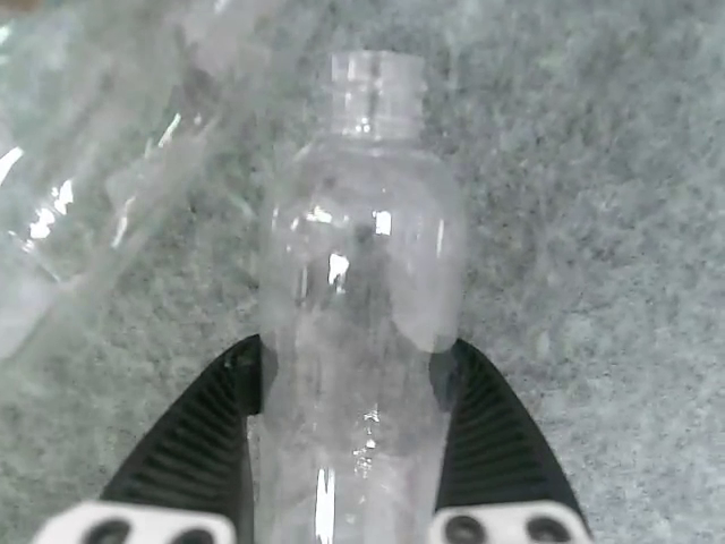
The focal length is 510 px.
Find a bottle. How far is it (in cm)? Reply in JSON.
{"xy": [360, 286], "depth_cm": 12.1}
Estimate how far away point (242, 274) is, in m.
0.125
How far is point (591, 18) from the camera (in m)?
0.113
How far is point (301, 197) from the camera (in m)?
0.114
